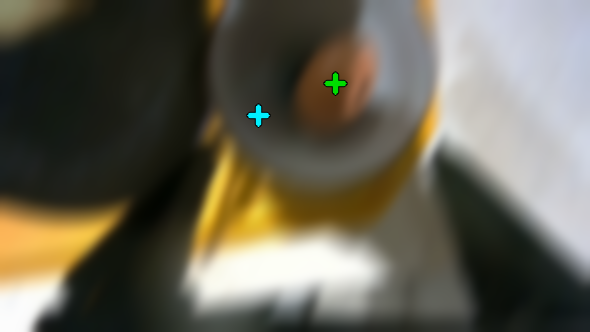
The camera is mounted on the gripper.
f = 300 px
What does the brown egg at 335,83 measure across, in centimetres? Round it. 4
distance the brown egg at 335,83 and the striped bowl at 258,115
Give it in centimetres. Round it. 5
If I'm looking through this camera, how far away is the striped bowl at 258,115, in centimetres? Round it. 18
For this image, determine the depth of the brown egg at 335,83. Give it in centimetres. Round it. 16
